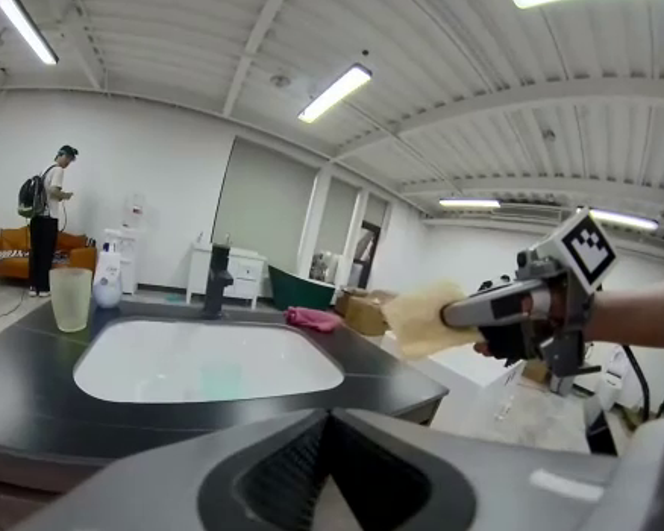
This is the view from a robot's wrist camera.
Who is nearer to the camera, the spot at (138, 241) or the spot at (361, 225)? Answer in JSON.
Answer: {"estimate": "spot at (138, 241)"}
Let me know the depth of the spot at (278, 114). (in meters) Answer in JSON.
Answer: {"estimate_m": 3.12}
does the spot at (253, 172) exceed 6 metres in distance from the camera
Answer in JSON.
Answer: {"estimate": false}
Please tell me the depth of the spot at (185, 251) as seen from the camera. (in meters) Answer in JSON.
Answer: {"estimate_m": 3.09}
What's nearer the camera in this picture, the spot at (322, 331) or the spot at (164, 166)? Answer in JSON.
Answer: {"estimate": "spot at (322, 331)"}
